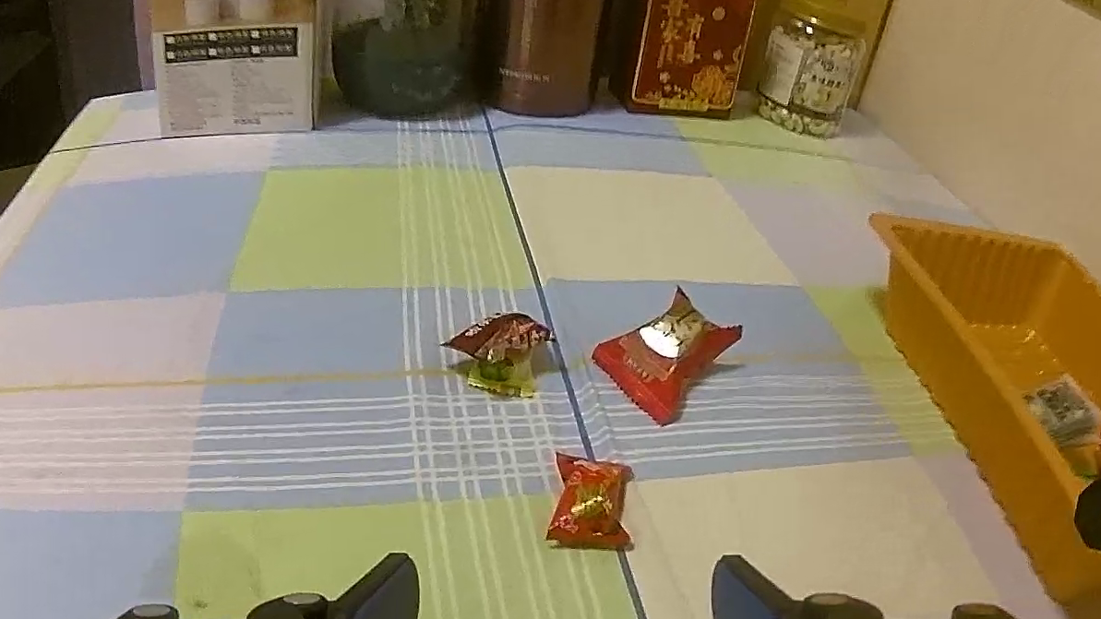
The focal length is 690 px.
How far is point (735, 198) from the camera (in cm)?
50.9
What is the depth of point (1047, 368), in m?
0.415
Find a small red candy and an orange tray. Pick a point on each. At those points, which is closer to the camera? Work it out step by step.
Small red candy: at (655, 359), depth ~ 32.7 cm
Orange tray: at (988, 316), depth ~ 43.3 cm
Depths: 32.7 < 43.3
Closer: small red candy
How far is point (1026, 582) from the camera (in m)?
0.279
